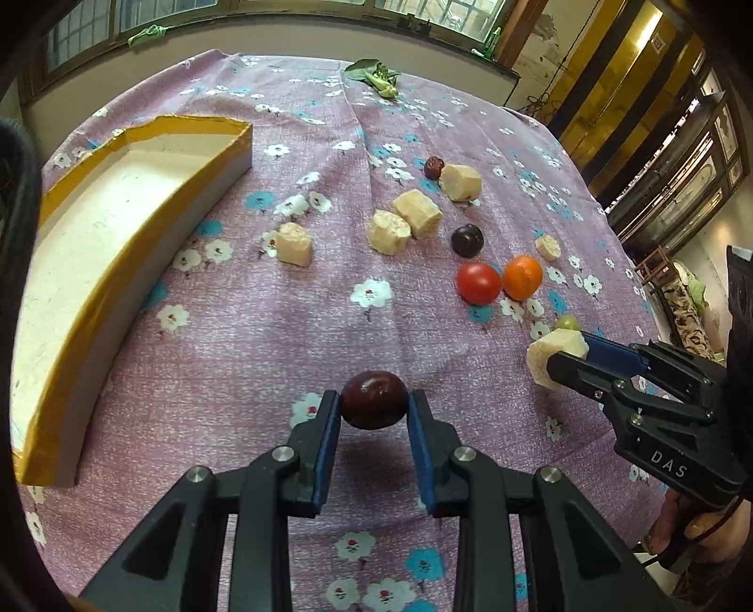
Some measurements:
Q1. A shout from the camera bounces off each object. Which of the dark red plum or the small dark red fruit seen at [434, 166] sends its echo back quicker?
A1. The dark red plum

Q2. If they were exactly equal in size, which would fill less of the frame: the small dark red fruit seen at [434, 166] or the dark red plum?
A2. The small dark red fruit

